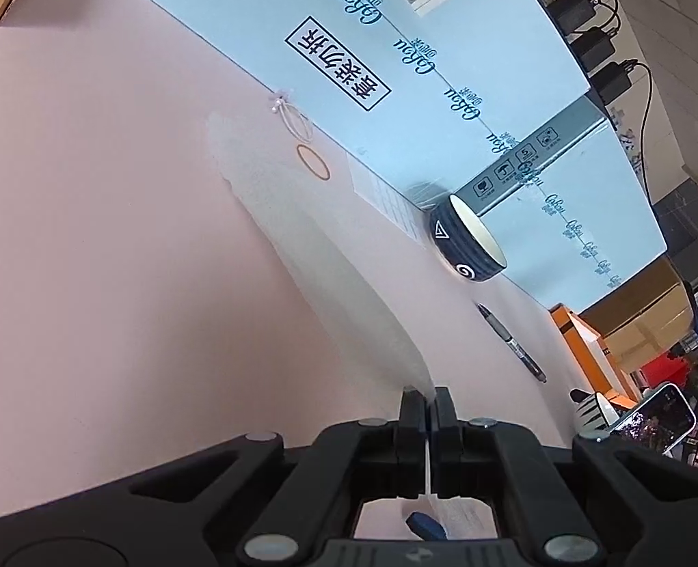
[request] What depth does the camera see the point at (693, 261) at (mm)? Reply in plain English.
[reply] The distance from the camera to the point at (693, 261) is 5088 mm.
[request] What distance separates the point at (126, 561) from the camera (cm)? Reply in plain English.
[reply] From the viewpoint of this photo, the point at (126, 561) is 5.6 cm away.
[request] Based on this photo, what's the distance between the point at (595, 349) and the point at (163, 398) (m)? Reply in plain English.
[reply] A string stretched from the point at (595, 349) to the point at (163, 398) would measure 1.017 m.
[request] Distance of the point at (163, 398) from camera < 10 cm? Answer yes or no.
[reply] No
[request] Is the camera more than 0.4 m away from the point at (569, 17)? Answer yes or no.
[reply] Yes
